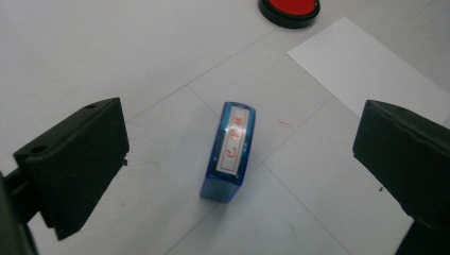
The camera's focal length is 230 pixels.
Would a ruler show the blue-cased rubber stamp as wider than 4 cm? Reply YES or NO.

NO

